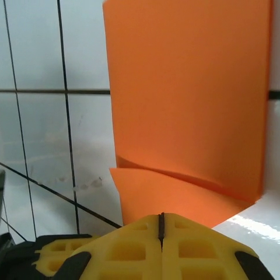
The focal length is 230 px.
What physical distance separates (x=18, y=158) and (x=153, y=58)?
0.777 feet

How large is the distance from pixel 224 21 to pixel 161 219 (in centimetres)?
8.7

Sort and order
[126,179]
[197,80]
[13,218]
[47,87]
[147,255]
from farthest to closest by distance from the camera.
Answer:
[13,218]
[47,87]
[126,179]
[197,80]
[147,255]

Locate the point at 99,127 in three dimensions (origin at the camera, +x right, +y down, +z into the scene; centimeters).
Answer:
(-2.9, -0.9, 17.1)

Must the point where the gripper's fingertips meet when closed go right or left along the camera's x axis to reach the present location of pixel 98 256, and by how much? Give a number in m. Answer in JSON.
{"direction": "left", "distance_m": 0.020}

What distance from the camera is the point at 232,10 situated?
0.095m

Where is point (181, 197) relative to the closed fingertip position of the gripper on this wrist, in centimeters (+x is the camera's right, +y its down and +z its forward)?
(1.4, -0.3, 3.6)

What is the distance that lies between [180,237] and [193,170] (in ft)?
0.183

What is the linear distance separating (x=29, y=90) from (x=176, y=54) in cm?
17.7

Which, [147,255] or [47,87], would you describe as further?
[47,87]

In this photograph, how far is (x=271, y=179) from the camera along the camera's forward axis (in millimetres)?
96

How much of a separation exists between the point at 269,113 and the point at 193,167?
0.152ft

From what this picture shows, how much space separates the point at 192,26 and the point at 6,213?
0.383 m

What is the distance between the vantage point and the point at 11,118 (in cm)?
28.1

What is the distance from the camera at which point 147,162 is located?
0.468ft

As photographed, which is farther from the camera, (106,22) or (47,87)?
(47,87)

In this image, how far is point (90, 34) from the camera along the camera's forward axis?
0.525ft

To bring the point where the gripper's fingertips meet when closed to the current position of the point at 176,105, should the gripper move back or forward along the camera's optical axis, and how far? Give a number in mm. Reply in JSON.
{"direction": "forward", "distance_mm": 29}

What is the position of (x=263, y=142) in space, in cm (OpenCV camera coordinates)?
(5.3, 0.1, 9.5)

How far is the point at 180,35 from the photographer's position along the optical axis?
0.371 feet

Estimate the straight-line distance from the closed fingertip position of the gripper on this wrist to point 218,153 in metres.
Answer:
0.045

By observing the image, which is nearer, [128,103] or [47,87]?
[128,103]

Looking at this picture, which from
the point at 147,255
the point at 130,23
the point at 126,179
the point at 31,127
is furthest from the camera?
the point at 31,127

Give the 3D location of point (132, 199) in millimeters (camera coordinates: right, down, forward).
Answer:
(-5, 41, 157)

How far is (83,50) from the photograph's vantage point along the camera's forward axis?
6.63 inches

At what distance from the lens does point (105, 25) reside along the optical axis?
0.483 ft

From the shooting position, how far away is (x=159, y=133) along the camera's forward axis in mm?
132
